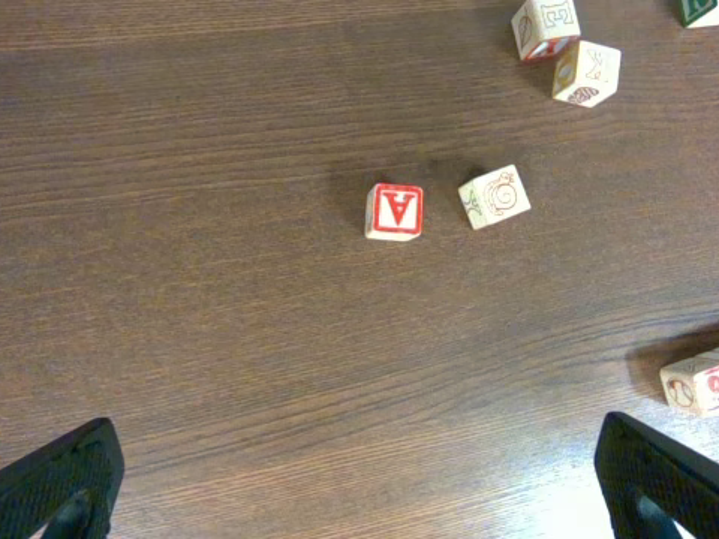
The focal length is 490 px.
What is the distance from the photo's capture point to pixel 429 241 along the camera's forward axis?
0.328 m

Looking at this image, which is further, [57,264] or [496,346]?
[496,346]

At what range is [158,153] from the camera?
0.307 m

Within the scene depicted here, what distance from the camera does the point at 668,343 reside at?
1.145ft

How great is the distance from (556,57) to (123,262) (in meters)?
0.328

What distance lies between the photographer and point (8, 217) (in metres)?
0.292

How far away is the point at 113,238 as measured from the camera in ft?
0.983

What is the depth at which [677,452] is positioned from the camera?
0.250 feet

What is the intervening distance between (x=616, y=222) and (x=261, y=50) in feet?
0.903

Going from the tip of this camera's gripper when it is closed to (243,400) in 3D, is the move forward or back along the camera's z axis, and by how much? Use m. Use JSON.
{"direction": "forward", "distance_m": 0.209}

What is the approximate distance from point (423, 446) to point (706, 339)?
226 millimetres

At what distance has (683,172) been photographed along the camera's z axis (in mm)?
359

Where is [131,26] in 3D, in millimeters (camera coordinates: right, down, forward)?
(-146, -155, 309)

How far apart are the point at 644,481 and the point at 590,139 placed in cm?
32.4

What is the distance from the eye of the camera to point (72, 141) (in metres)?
0.300

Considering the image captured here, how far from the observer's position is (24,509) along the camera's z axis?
0.225ft

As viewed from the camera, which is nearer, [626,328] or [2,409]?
[2,409]

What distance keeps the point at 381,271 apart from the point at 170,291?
13.4 centimetres

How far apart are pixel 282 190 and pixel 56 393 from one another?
18.3cm

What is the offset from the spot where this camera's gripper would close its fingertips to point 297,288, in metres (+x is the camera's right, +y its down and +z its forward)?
(-0.040, -0.022, 0.219)

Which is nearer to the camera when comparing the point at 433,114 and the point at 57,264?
the point at 57,264

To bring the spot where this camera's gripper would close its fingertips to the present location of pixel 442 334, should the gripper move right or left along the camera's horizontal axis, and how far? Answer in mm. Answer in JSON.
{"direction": "right", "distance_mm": 56}

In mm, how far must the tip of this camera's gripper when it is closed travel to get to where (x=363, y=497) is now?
244

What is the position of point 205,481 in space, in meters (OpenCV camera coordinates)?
(-0.094, 0.130, 0.298)

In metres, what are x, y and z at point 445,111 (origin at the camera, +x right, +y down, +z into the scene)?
(0.060, -0.109, 0.335)
